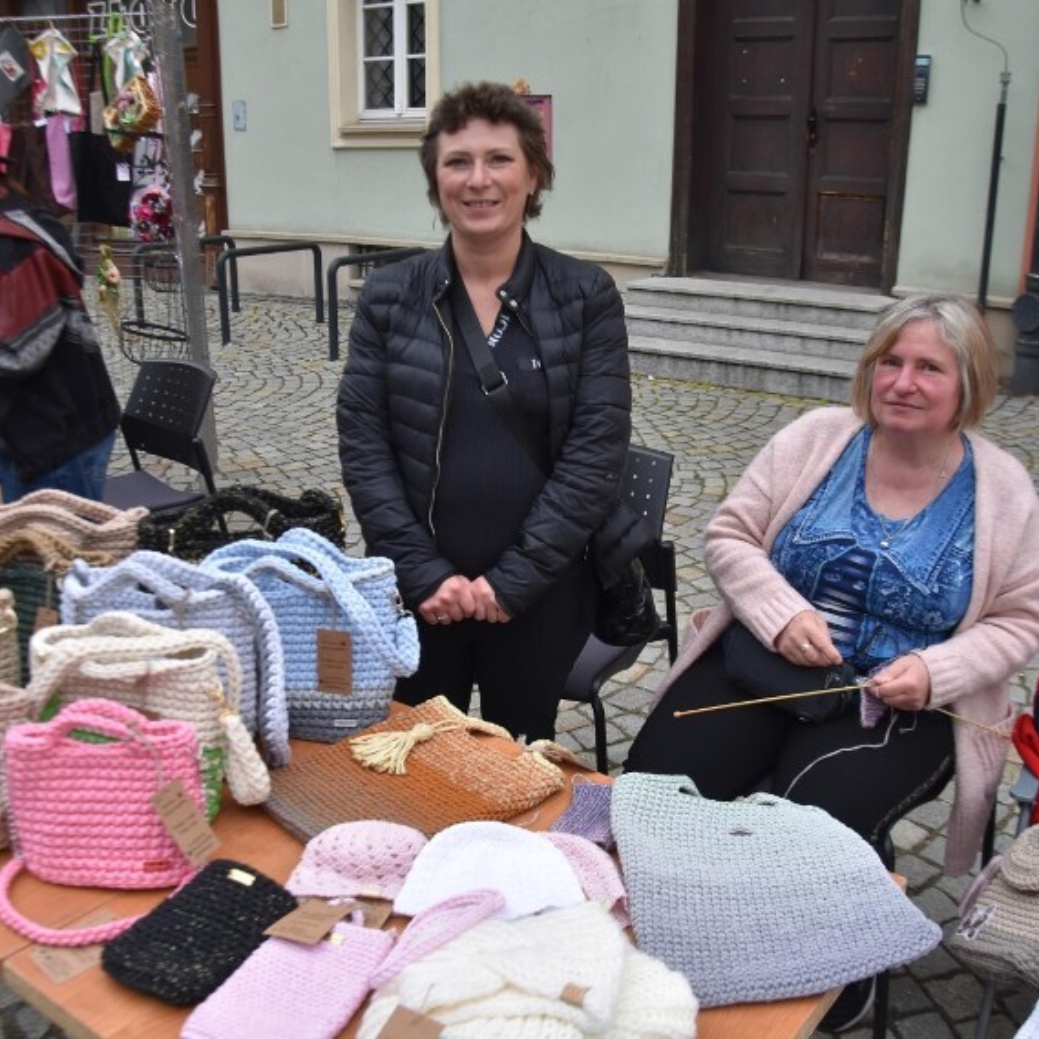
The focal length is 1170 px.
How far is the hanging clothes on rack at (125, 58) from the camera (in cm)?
600.8
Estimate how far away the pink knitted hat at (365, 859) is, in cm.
174.7
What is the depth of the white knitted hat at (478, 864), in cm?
169.9
